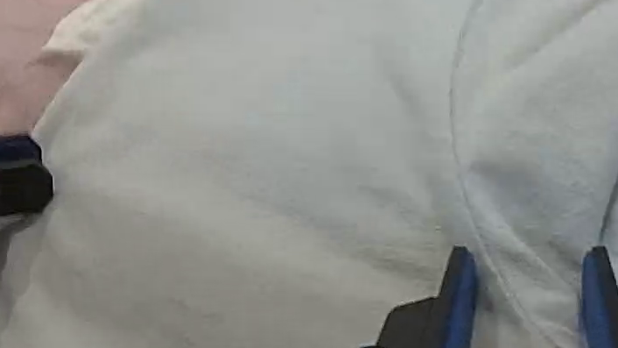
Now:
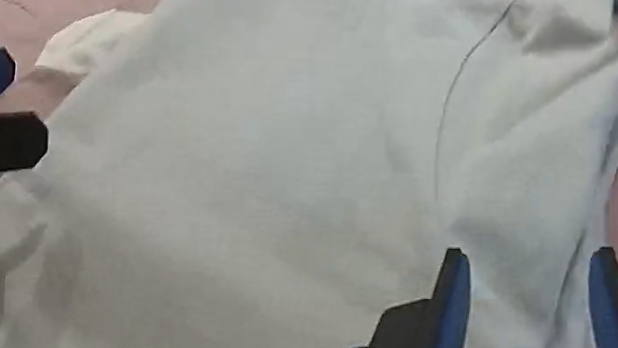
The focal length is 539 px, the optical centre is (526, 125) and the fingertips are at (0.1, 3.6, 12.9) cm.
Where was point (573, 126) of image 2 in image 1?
[605, 47]
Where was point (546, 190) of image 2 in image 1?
[578, 119]
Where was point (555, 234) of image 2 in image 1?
[590, 168]
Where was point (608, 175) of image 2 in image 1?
out of view
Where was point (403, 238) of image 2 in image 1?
[417, 184]
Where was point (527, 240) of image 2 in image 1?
[559, 176]
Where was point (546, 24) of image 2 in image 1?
out of view
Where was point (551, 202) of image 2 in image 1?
[585, 131]
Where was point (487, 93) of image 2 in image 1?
[507, 20]
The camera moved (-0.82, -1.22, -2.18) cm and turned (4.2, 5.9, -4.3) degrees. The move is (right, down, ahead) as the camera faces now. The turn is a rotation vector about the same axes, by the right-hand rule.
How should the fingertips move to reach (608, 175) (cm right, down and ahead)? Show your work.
In image 1: out of view, so can't triangulate
Depth by eye: about 20.8 cm
Right of the camera = (x - centre x) * depth / focal length = (608 - 526) * 20.8 / 539 = 3.2 cm
Down from the camera = (y - centre y) * depth / focal length = (175 - 125) * 20.8 / 539 = 1.9 cm
Offset = (right, down, depth) - fingertips = (3.2, 1.9, 20.8) - (0.1, 3.6, 12.9) = (3.1, -1.7, 7.9) cm
Would the fingertips close on that exact spot? no
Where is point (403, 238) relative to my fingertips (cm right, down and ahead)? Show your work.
In image 1: (417, 184)
Lens distortion: small
Without the rotation = (417, 184) rotated by (-4.2, -5.9, 4.3) degrees = (350, 216)
Shift in x = 350 - 403 = -53 px
Pixels from centre = 350 - 526 = -176 px
Depth = (focal length * move right - pixels from centre * move ahead) / shift = (539 * (-0.82) - (-176) * (-2.18)) / (-53) = (-441.98 - 383.68) / (-53) = -825.66 / (-53) = 15.6 cm
Right of the camera: about -3.7 cm
Down from the camera: about 3.4 cm
Offset = (right, down, depth) - fingertips = (-3.7, 3.4, 15.6) - (0.1, 3.6, 12.9) = (-3.8, -0.2, 2.7) cm
Would the fingertips close on that exact spot? no
